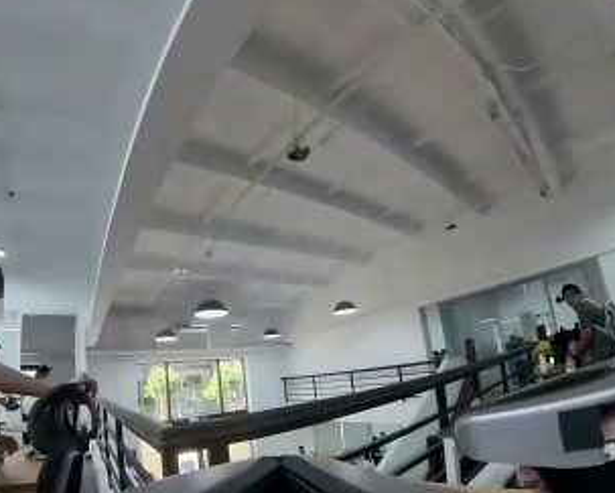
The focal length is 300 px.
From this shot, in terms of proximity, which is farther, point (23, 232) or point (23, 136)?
point (23, 232)

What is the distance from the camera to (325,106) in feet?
9.808

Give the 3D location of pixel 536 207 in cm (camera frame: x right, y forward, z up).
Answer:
(413.0, 503.6, 83.9)

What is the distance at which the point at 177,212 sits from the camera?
14.730 feet

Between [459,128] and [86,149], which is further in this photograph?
[459,128]

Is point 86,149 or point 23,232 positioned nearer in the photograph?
point 86,149

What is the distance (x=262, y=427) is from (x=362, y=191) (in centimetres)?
445.1

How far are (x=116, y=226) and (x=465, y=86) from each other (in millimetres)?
3476

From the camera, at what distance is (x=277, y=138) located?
357.6cm

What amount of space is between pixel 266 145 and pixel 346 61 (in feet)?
4.457

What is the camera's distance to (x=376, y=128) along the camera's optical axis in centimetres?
344.9

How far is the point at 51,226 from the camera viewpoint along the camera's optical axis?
3803 mm

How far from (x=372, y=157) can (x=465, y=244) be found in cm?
302.7

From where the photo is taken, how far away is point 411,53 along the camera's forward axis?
8.634 feet

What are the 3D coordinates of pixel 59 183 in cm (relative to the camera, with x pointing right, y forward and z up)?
(-303.3, 318.5, 92.2)

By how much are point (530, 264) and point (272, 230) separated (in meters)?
4.704

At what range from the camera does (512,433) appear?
0.353 feet

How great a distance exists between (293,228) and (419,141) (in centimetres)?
266.2

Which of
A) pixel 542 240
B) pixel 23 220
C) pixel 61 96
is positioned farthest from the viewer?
pixel 542 240

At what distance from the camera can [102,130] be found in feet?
9.109

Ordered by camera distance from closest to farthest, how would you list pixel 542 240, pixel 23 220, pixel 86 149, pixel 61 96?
pixel 61 96 → pixel 86 149 → pixel 23 220 → pixel 542 240

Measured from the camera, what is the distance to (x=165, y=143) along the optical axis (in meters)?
1.281

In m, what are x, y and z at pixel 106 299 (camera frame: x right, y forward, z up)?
(-2.297, 3.045, -0.533)
